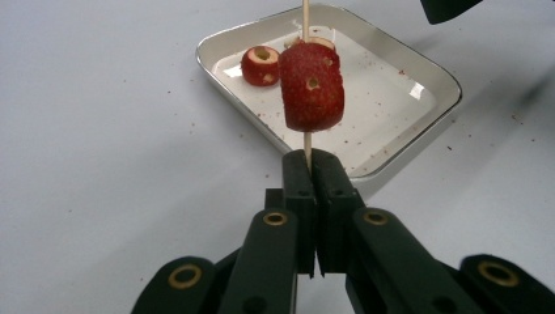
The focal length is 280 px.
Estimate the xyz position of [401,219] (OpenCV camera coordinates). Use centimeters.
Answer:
(6.8, 3.4, 15.3)

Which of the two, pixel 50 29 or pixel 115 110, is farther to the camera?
pixel 50 29

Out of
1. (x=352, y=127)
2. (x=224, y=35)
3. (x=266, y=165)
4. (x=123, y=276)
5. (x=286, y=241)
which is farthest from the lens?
(x=224, y=35)

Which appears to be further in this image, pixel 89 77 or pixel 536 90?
pixel 536 90

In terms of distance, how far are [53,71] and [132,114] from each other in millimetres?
72

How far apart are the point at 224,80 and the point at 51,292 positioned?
15.0 cm

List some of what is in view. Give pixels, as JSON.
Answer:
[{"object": "thin wooden skewer", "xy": [305, 140]}]

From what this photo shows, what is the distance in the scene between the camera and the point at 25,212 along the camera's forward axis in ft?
0.434

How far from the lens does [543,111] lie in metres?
0.227

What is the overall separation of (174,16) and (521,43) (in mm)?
350

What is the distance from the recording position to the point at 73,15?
0.763 feet

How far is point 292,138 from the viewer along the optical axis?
0.175m

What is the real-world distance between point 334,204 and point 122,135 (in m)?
0.143

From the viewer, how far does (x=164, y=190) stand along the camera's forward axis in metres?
0.147

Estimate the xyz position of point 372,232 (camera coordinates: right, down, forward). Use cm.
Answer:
(2.1, 1.7, 6.2)

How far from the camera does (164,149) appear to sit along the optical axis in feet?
0.533

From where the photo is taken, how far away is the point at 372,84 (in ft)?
0.714

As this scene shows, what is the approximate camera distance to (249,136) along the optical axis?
0.577ft
